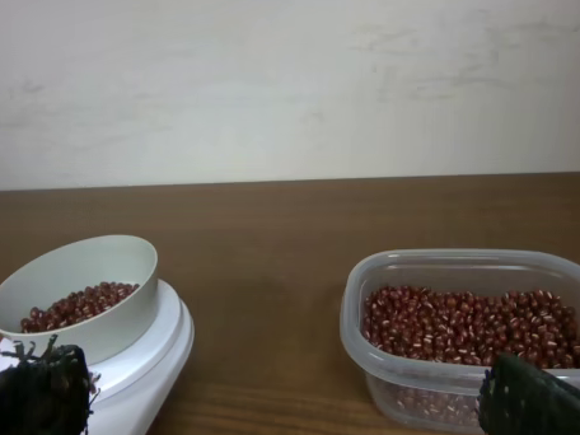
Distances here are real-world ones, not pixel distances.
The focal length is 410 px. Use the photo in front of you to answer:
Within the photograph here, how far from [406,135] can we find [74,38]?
505 mm

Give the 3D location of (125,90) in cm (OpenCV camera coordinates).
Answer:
(-25.1, -19.3, 62.9)

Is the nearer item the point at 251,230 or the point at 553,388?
the point at 553,388

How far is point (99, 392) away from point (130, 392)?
20 millimetres

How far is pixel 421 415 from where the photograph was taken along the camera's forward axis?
25.0 centimetres

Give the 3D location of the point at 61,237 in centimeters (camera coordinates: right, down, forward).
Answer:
(-31.3, 2.7, 56.5)

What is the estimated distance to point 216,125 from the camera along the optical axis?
630 mm

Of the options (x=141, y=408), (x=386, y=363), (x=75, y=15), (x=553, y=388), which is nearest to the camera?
(x=553, y=388)

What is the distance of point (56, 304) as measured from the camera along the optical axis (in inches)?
13.12

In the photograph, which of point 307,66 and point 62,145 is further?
point 62,145

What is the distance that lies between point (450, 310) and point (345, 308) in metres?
0.081

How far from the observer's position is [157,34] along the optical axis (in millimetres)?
583

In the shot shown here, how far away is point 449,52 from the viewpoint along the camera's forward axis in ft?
1.737

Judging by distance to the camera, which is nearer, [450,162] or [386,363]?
[386,363]

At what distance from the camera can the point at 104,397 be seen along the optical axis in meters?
0.275

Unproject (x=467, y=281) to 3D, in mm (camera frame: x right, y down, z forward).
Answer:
(130, 47, 302)

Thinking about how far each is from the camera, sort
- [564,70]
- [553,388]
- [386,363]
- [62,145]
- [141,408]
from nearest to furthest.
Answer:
1. [553,388]
2. [386,363]
3. [141,408]
4. [564,70]
5. [62,145]

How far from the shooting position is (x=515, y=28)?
1.654 ft

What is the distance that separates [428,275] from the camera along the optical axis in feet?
1.007

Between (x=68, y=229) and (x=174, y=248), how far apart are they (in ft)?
0.642

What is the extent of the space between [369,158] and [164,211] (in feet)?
1.018

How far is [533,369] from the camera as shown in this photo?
8.0 centimetres

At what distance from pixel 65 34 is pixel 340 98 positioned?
414 millimetres
